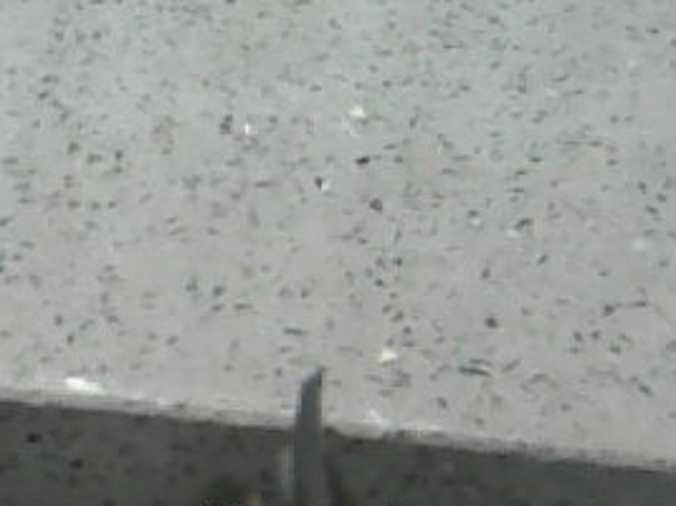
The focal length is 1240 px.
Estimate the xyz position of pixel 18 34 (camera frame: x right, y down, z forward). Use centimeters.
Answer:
(-5.7, -3.9, 21.9)

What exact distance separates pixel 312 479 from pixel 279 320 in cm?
6.7

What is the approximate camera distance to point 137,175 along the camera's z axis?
0.195 m

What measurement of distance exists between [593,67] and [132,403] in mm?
119

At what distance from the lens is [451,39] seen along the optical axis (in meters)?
0.238

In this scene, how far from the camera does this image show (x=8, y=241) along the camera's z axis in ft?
0.591

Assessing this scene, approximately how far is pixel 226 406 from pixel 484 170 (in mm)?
68

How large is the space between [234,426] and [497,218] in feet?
0.198

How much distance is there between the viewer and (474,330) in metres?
0.181

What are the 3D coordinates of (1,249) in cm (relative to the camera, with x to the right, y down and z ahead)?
(-4.9, -0.1, 17.9)

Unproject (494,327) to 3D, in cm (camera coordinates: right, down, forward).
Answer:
(2.3, 1.1, 18.2)

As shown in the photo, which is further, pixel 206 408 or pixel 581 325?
pixel 581 325

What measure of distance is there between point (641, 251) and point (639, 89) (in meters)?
0.046

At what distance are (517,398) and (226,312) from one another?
0.138ft

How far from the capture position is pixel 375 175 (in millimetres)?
204

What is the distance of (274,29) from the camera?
0.232 m

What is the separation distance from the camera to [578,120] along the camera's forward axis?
0.224 m

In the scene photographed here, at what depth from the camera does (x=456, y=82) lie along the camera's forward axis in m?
0.227

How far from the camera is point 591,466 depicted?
0.168 m
